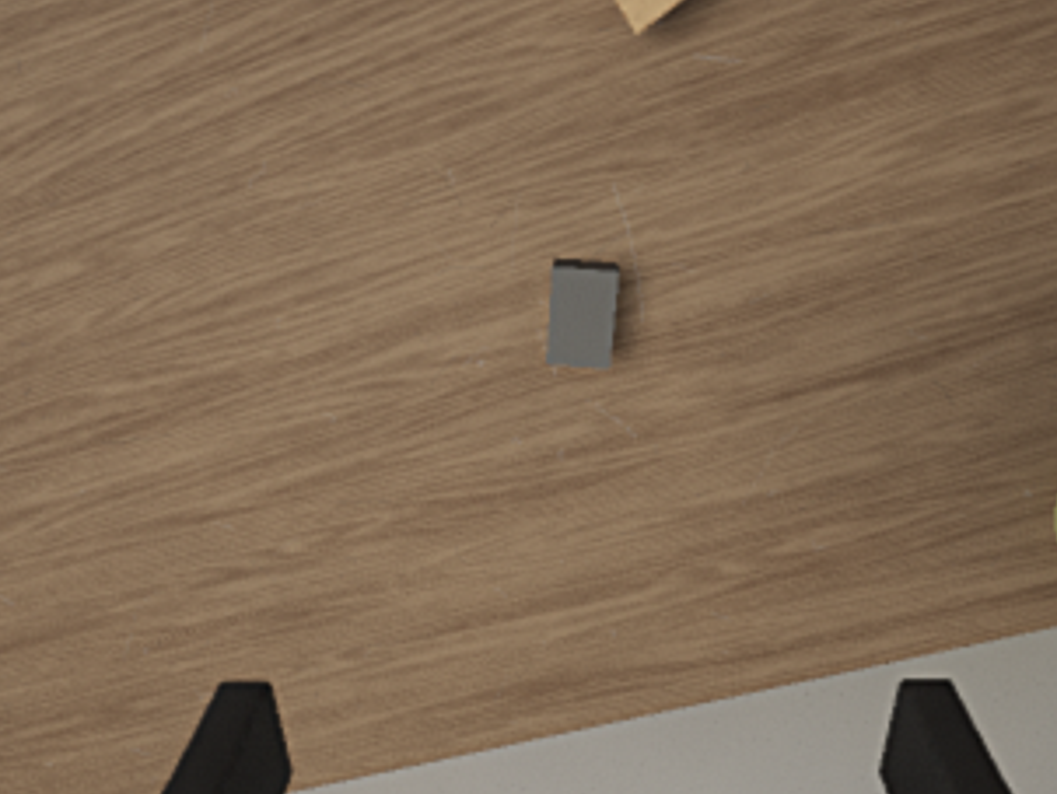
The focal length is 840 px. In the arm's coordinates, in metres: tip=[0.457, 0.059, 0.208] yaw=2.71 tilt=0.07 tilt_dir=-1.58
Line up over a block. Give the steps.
Block: pixel (582, 313)
Spot straight below the gripper: (600, 322)
Gap right in the image ~ -0.007 m
Gap up in the image ~ 0.003 m
Image right, in the arm's axes = (cos(yaw), sin(yaw)) = (cos(2.71), sin(2.71)) = (-0.908, 0.418)
Image up, in the arm's axes = (-sin(yaw), cos(yaw)) = (-0.418, -0.908)
Move = gap right * image right + gap up * image up = -0.007 * (-0.908, 0.418) + 0.003 * (-0.418, -0.908) = (0.005, -0.006) m
New position = tip + move = (0.457, 0.059) + (0.005, -0.006) = (0.462, 0.053) m
Distance to move = sqrt(0.005**2 + (-0.006)**2) = 0.008 m
Already lined up (within 0.02 m)? 0.008 < 0.02, so yes
